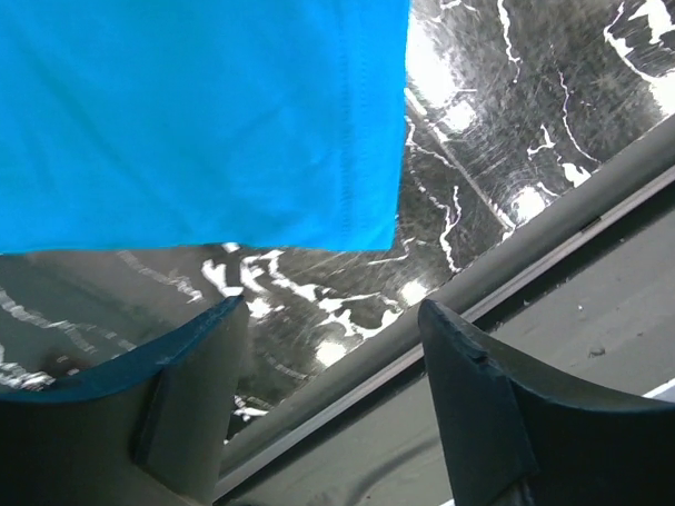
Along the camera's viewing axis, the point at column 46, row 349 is 193 mm out.
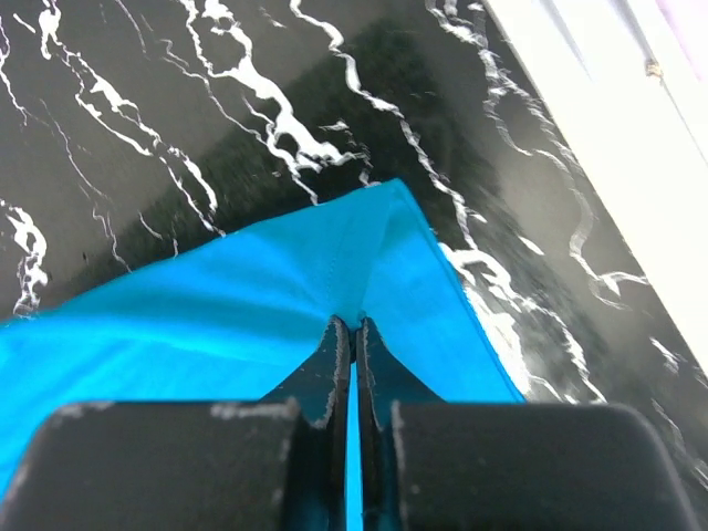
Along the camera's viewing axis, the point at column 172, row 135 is 207 mm out.
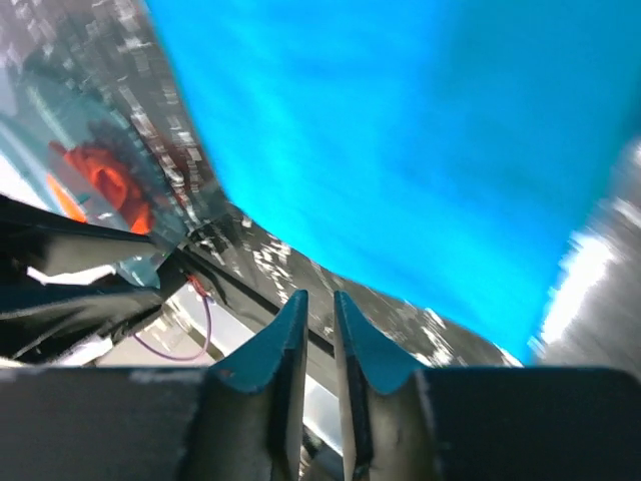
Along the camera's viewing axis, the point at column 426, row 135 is 145 mm out.
